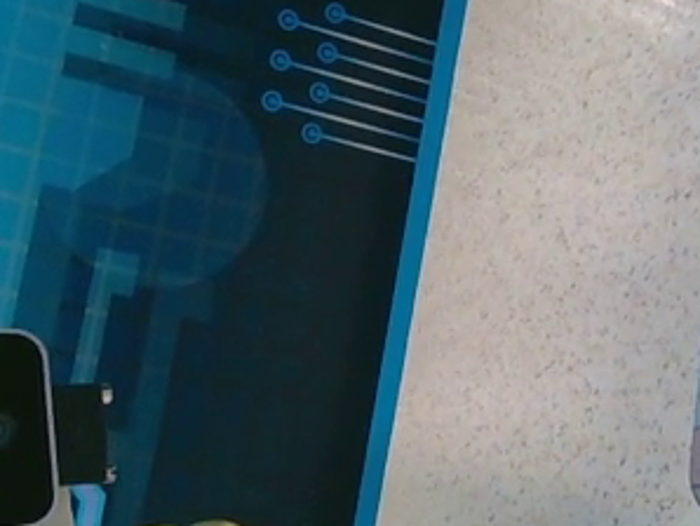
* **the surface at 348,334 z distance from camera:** 78.9 cm.
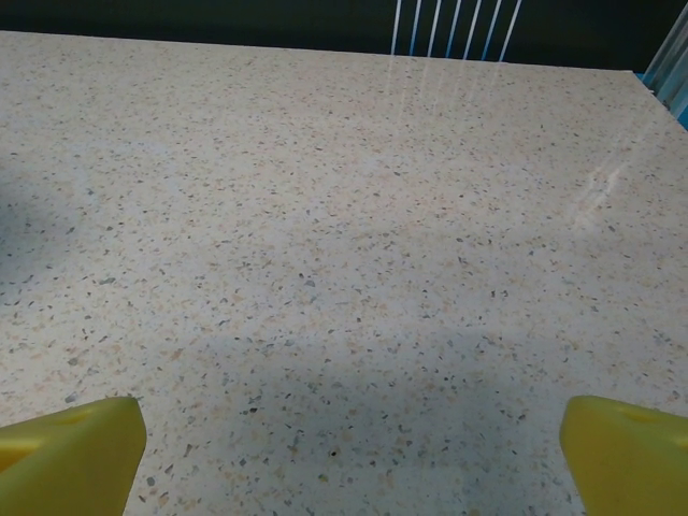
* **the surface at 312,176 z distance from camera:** 27.5 cm.
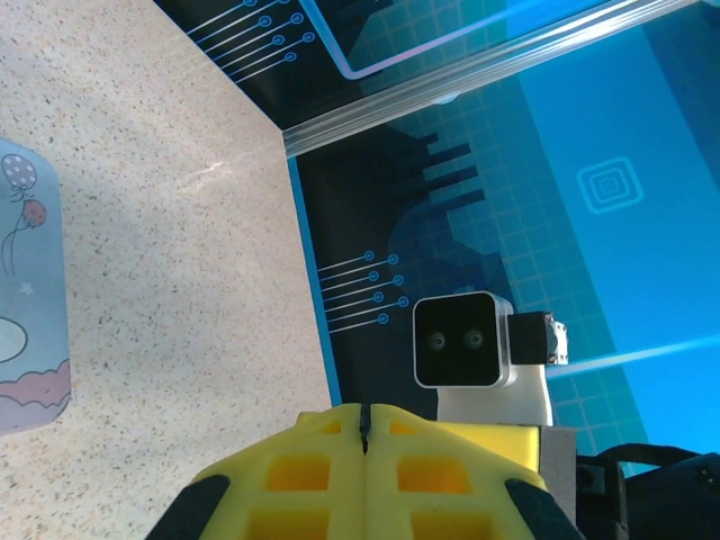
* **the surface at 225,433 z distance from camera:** 40.4 cm.
